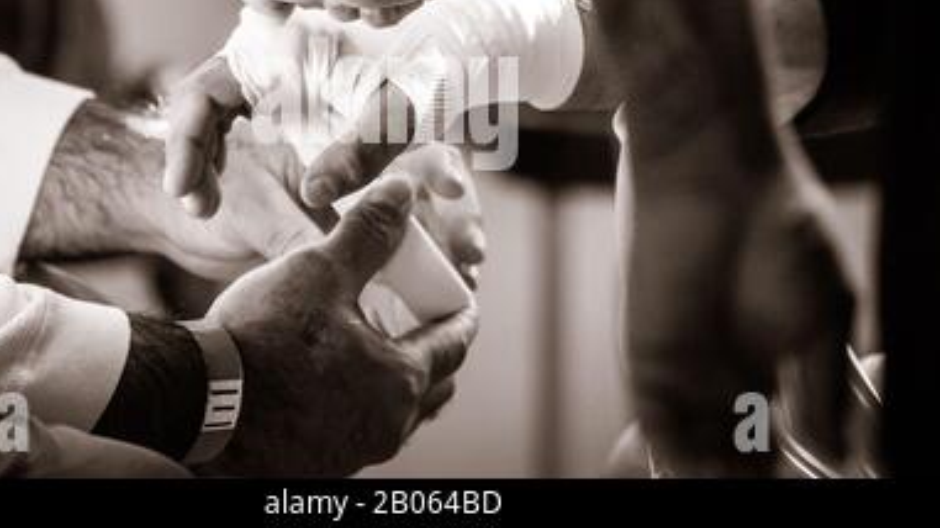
Q1. How far is the white hand wrap at <428, 53> away from the black wristband at <159, 391>? [m] Answer in a sentence.
A1. It comes to 0.23 meters.

Q2. What size is the white hand wrap along its longest edge? [m] Answer in a sentence.
A2. I'd put the white hand wrap at 0.19 meters.

Q3. What depth would a depth sensor at the camera report for the black wristband? [m] Tell me briefly.
A3. Roughly 1.38 meters from the viewpoint.

